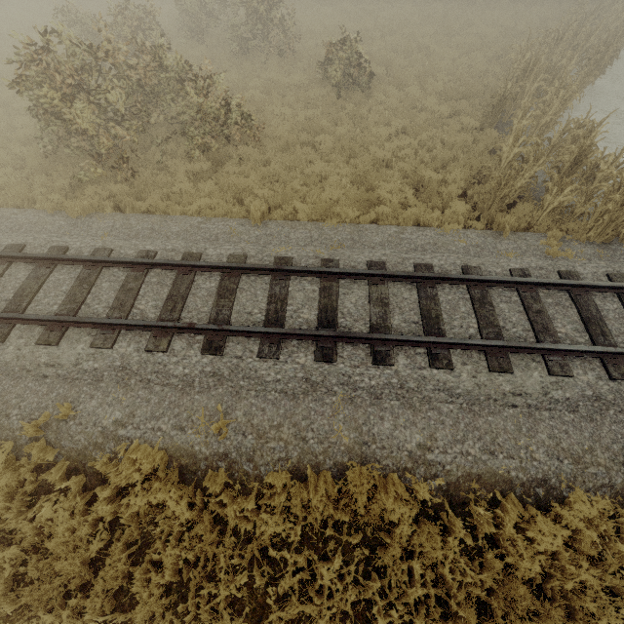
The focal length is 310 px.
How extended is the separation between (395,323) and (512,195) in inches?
254

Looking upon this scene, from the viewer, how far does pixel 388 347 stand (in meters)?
5.73

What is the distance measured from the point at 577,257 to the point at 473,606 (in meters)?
7.29

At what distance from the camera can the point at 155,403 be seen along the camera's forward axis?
5359 mm

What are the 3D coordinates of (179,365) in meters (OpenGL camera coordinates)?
(-2.37, -0.95, -5.61)

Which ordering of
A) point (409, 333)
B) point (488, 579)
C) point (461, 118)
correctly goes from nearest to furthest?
1. point (488, 579)
2. point (409, 333)
3. point (461, 118)

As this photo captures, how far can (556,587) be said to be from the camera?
433 centimetres

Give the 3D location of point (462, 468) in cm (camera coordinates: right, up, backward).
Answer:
(236, -245, -488)

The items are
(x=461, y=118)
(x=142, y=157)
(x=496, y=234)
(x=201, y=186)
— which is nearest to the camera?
(x=496, y=234)

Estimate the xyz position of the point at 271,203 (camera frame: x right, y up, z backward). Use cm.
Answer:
(-115, 309, -888)

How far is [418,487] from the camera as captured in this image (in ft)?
15.9

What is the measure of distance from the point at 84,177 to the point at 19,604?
9.35 metres

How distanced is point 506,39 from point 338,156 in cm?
1371

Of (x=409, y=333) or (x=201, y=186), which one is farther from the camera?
(x=201, y=186)

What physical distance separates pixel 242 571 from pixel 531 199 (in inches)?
429

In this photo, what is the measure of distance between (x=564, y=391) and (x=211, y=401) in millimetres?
6075

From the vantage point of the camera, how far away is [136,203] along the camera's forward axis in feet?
28.0

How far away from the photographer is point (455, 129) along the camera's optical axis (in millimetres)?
10656

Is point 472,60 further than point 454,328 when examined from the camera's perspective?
Yes

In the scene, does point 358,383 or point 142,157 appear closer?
point 358,383

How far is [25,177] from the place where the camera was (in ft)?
31.6

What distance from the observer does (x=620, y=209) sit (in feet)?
22.9

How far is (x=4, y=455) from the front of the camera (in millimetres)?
4926
